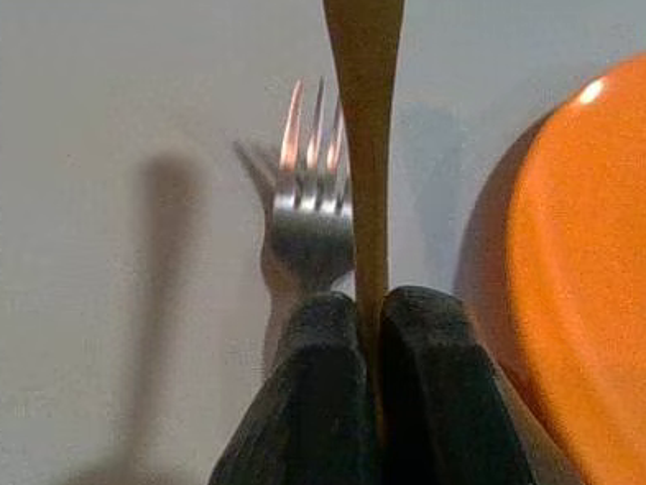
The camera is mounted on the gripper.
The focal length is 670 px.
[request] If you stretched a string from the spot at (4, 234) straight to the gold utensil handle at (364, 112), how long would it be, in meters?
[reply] 0.110 m
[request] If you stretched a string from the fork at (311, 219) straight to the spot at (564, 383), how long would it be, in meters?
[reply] 0.077 m
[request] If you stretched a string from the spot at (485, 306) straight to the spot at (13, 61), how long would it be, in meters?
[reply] 0.166 m
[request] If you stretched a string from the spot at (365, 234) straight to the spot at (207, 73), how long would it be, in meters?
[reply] 0.140 m
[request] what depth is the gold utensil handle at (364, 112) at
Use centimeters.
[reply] 10.8 cm
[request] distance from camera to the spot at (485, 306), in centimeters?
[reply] 17.7 cm
